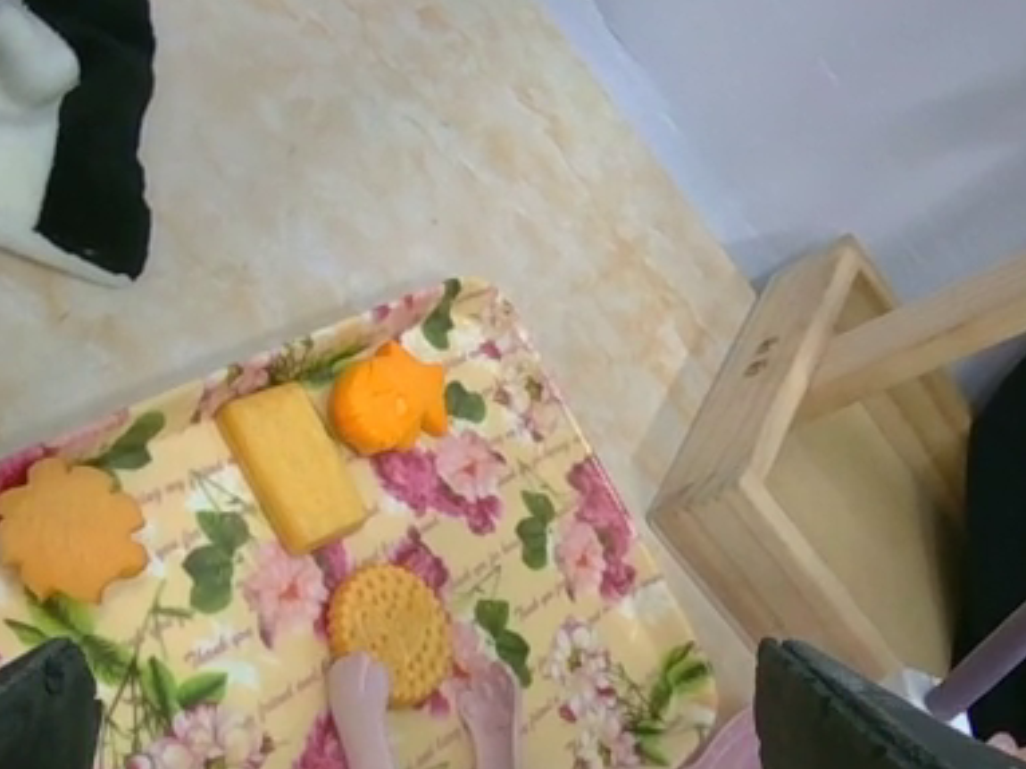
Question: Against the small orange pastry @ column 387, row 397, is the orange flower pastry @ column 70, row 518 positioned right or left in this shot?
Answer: left

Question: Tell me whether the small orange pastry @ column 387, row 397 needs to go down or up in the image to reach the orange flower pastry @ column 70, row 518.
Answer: down

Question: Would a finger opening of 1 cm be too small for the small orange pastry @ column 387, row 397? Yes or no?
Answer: yes

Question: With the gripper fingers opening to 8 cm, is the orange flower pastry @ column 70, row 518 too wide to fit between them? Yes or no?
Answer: no

